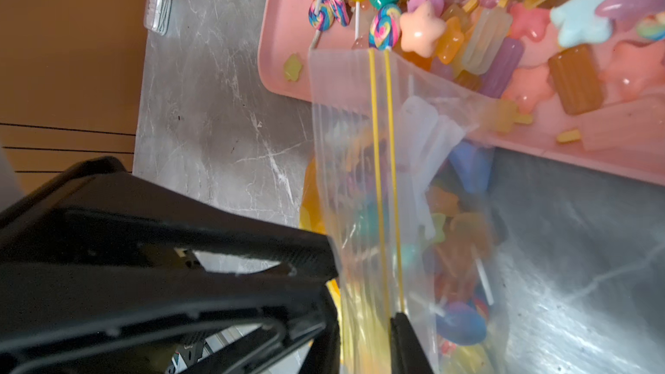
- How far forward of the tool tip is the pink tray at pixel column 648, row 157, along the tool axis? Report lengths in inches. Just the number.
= 1.5
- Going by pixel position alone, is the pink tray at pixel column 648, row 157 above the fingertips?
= yes
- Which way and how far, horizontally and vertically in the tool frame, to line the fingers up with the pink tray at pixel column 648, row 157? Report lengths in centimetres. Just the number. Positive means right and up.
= (+10.9, +4.0)
